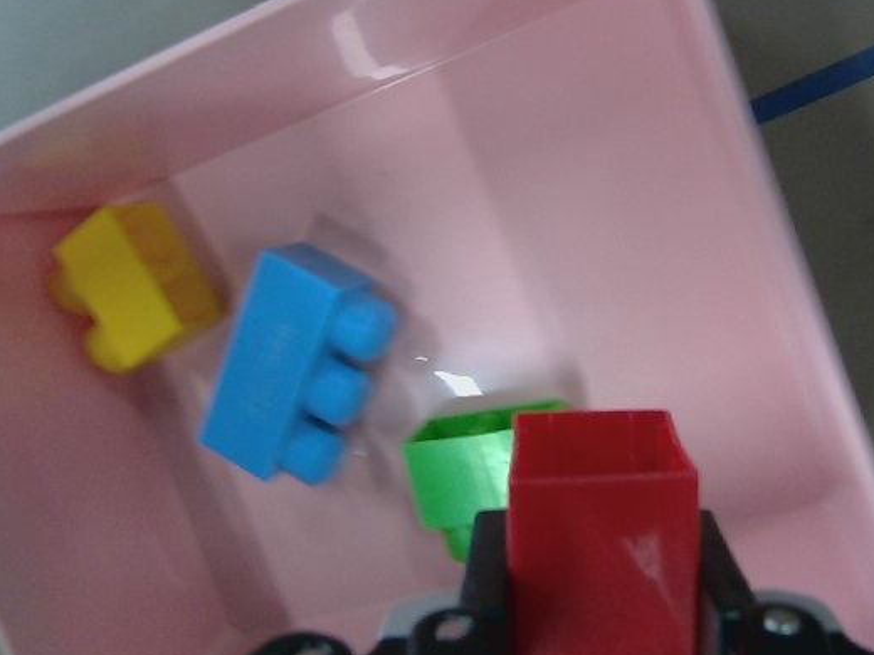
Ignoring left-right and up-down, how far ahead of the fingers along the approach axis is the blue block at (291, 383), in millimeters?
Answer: 164mm
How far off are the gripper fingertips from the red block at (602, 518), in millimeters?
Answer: 39mm
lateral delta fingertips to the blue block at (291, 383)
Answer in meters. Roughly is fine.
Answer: Left: 0.11m
